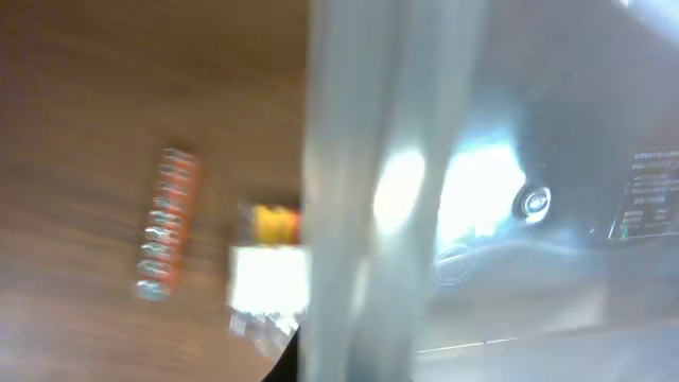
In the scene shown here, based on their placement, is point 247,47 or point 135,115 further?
point 247,47

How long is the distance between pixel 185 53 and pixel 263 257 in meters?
0.18

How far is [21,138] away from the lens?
25.9 cm

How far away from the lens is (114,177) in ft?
0.91

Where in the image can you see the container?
(509, 191)

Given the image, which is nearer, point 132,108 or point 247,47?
point 132,108

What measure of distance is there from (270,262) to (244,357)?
0.328 ft

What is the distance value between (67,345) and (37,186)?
128mm

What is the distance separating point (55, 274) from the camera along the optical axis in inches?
10.51

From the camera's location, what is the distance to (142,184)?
28.2cm

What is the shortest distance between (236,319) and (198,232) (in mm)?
84

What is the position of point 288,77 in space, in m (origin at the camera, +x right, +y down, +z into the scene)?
(-0.048, -0.103, 0.310)

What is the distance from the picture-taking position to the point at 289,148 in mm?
312

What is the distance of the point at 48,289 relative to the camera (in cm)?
26.6

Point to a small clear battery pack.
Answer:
[271,270]

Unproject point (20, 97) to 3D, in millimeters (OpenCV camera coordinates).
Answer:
(-243, -72, 259)

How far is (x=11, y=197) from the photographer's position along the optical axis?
10.18 inches

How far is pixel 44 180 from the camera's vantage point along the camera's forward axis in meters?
0.26
